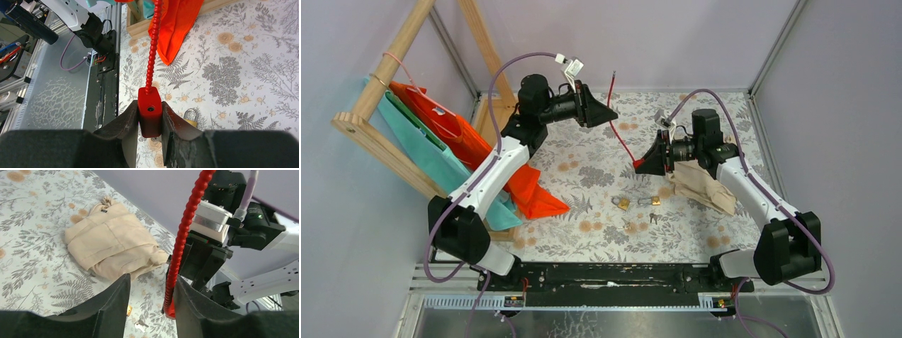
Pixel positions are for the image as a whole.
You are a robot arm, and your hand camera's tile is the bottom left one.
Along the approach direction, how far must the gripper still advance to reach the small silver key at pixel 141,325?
3.6 inches.
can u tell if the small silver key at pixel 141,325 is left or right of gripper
Left.
